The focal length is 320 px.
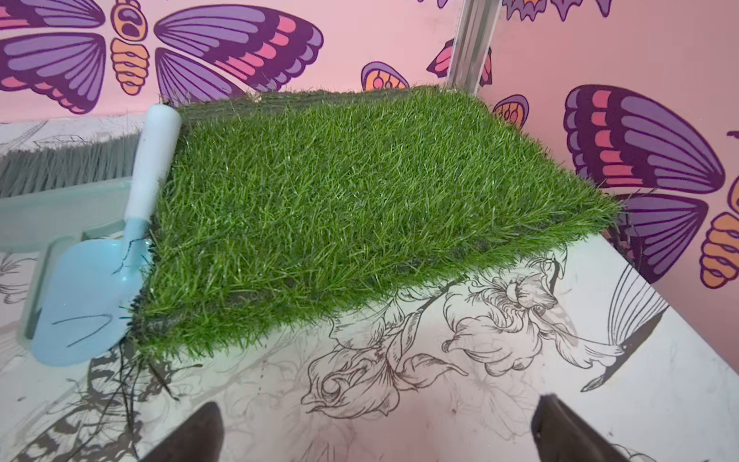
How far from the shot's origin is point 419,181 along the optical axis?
0.263 meters

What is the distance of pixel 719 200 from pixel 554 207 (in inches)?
4.28

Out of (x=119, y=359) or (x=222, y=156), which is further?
(x=222, y=156)

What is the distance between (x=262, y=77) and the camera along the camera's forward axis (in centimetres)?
40.8

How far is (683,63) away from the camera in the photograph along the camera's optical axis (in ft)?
0.753

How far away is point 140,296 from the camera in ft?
0.565

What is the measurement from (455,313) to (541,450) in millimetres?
122

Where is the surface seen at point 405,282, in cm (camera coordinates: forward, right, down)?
(20.1, 2.3, 3.0)

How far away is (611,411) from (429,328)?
4.29 inches

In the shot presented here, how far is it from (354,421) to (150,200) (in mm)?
203

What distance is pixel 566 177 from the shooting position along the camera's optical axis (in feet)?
0.895

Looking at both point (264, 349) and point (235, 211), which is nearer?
point (264, 349)

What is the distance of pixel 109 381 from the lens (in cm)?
17.6

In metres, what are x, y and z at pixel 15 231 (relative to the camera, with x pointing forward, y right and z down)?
(0.233, -0.246, 0.001)

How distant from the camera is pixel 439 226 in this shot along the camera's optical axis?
0.222 m

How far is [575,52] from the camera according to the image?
313mm

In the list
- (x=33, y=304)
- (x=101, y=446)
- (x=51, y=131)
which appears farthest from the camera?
(x=51, y=131)

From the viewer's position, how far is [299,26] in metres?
0.384

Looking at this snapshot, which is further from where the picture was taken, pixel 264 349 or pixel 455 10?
pixel 455 10

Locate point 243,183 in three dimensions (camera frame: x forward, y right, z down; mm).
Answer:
(254, -97, -34)

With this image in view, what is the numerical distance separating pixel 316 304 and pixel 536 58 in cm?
35.8

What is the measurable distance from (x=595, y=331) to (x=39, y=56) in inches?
21.55

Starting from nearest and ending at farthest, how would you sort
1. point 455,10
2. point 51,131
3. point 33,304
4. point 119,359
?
point 119,359 < point 33,304 < point 51,131 < point 455,10
